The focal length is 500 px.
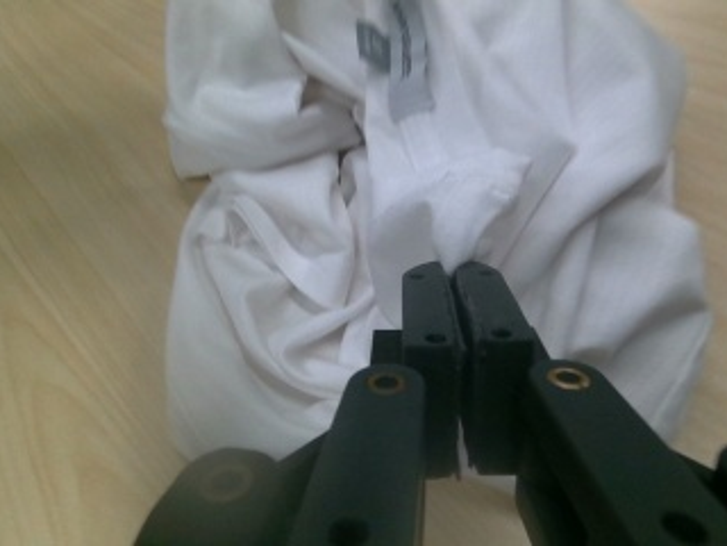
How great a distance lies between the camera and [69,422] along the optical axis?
17.7 centimetres

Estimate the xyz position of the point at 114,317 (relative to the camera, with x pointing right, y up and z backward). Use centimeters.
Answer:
(-9.5, -1.7, -19.8)

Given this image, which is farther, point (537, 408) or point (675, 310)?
point (675, 310)

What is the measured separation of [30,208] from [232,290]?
0.450ft

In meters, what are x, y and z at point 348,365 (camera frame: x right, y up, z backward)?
(-0.004, -0.030, -0.162)

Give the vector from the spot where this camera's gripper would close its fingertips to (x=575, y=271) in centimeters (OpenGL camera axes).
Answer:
(3.2, 0.7, -0.1)

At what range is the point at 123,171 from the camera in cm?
24.9

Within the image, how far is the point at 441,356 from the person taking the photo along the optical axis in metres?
0.077

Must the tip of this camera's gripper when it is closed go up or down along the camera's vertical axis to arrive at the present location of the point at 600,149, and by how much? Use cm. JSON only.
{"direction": "up", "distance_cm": 3.7}

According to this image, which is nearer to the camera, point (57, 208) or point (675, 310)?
point (675, 310)

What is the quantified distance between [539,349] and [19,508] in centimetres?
17.1

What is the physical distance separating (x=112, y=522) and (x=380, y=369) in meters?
0.129

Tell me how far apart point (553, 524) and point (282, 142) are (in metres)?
0.163

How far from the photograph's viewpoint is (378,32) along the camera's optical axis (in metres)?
0.161

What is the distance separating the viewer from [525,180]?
0.380ft

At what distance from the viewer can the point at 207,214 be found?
20.6 centimetres

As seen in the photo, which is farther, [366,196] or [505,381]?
[366,196]

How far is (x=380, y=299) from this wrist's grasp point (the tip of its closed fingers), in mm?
31

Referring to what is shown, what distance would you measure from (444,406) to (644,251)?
6.9 cm

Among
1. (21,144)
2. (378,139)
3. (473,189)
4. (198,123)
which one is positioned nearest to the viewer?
(473,189)

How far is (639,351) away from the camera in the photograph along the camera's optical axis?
4.49 inches

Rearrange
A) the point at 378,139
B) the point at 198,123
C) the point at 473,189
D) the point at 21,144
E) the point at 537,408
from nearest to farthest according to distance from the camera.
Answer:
the point at 537,408 → the point at 473,189 → the point at 378,139 → the point at 198,123 → the point at 21,144

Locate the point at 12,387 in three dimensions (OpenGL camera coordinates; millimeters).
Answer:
(-127, -42, -189)

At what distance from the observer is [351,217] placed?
0.599ft

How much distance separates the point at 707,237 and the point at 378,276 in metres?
0.126

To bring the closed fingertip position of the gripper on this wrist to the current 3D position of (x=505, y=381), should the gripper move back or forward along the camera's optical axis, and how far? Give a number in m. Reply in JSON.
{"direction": "back", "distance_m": 0.035}

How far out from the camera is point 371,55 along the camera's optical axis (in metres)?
0.162
